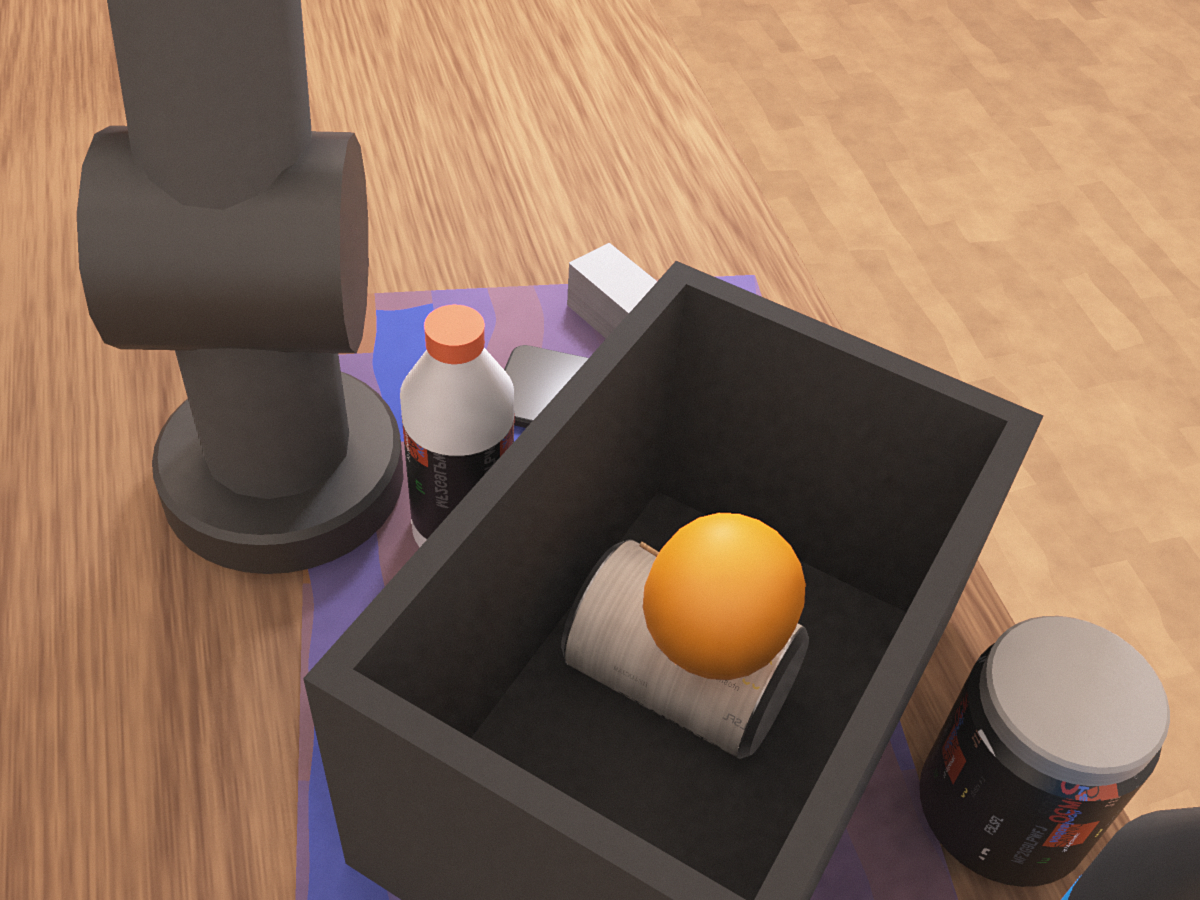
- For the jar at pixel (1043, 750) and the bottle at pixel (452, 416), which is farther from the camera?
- The farther one is the bottle.
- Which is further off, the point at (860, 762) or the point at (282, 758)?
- The more distant is the point at (282, 758).
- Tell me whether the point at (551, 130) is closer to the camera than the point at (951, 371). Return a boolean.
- true
